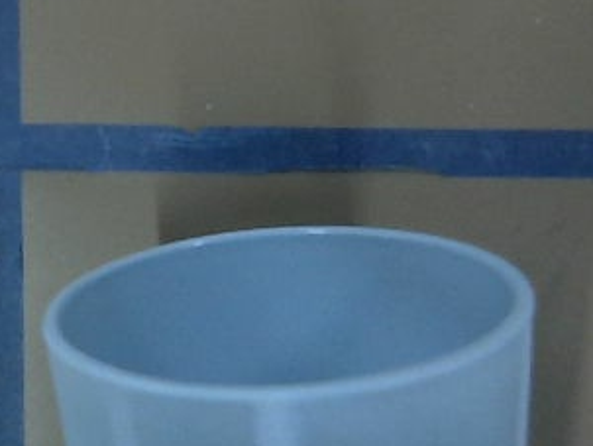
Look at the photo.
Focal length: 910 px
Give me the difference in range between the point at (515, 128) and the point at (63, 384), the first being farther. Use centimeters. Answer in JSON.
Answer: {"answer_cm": 4.5}
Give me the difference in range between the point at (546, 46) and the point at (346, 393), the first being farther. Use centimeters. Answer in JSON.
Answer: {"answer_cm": 6.2}
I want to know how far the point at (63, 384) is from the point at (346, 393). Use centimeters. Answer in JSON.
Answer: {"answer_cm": 4.9}
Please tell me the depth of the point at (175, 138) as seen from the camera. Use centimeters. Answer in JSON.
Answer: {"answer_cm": 18.6}
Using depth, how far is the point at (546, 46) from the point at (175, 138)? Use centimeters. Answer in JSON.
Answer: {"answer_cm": 7.7}
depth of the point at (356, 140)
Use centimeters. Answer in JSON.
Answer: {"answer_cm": 18.9}
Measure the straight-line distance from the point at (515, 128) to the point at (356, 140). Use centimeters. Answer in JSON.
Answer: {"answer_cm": 3.2}
